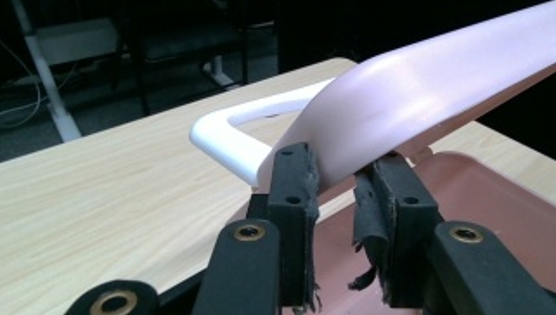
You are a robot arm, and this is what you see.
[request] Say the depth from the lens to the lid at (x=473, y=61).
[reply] 4.2 in
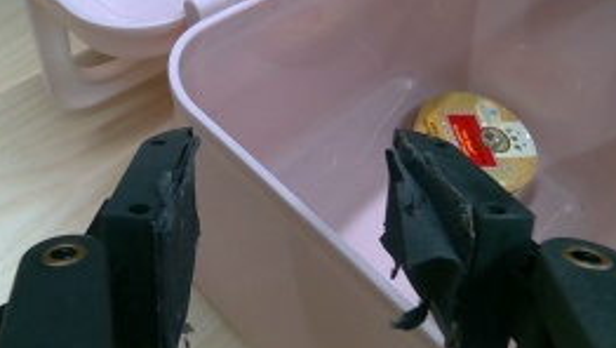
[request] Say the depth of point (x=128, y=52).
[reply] 6.5 in
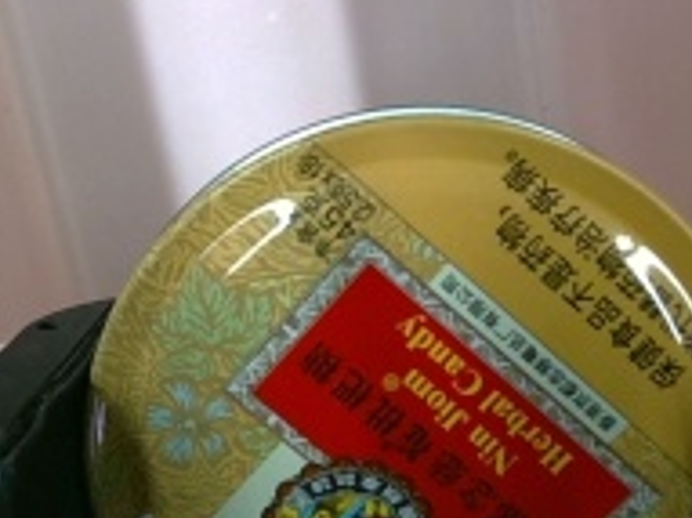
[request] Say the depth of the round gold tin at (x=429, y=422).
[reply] 2.7 in
